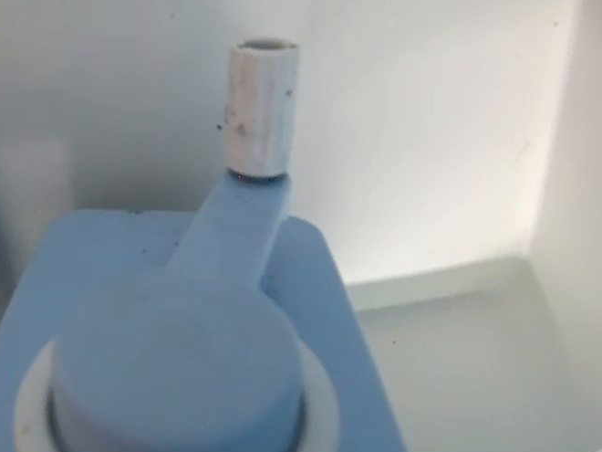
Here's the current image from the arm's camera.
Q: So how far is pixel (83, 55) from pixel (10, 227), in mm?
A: About 43 mm, straight-line.
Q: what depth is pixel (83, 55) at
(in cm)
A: 11.7 cm from the camera.
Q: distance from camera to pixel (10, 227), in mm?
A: Estimated at 133 mm.
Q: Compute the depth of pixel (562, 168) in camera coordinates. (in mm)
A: Estimated at 164 mm.
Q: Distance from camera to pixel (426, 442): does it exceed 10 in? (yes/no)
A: No
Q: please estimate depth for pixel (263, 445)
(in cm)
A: 6.3 cm.
